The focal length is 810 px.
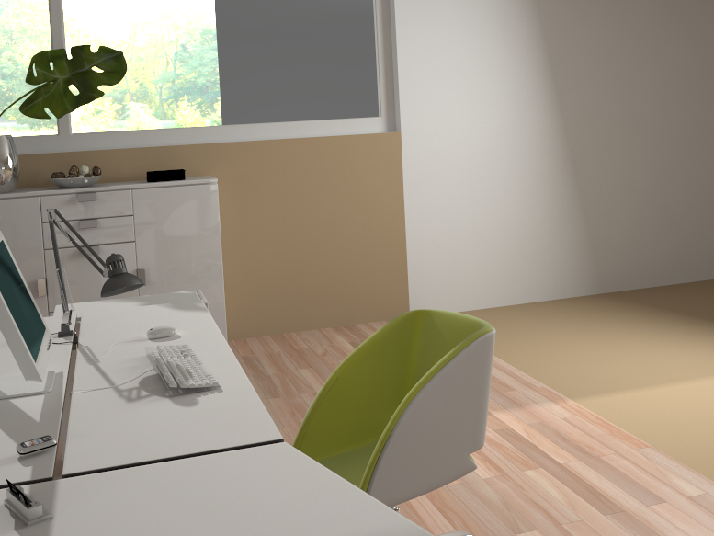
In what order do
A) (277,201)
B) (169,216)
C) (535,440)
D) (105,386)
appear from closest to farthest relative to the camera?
1. (105,386)
2. (535,440)
3. (169,216)
4. (277,201)

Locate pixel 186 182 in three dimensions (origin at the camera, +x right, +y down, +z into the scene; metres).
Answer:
(-1.02, -0.51, 4.79)

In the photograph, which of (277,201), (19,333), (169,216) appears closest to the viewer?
(19,333)

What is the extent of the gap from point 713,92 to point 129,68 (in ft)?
14.5

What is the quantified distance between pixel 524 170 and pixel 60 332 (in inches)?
151

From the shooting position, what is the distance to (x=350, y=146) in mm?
5442

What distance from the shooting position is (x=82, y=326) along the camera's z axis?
305 centimetres

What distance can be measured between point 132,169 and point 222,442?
3.48 metres

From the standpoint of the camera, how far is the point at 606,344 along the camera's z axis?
4.94 meters

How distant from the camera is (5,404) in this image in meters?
2.24

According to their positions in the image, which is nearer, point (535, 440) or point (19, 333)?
point (19, 333)

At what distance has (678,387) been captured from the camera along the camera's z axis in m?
4.16

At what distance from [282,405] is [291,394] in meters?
0.16

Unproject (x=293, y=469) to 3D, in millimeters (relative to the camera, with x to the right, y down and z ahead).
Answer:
(-133, 414, 1747)

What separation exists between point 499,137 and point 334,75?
1.28 metres

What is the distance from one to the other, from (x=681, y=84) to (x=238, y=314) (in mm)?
3777

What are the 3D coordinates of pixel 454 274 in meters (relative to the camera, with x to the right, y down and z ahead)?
(0.69, 0.04, 5.83)

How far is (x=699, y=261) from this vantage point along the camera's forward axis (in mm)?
6450

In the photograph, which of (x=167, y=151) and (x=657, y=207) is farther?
(x=657, y=207)

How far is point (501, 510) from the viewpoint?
3.01m

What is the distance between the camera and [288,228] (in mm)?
5412

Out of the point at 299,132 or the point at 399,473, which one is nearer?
the point at 399,473

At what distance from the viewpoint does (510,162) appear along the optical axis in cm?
583
